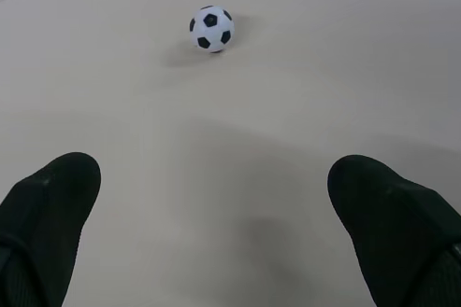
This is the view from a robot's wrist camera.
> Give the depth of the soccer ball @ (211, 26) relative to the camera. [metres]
0.179
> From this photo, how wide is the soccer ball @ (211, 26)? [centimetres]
2.1
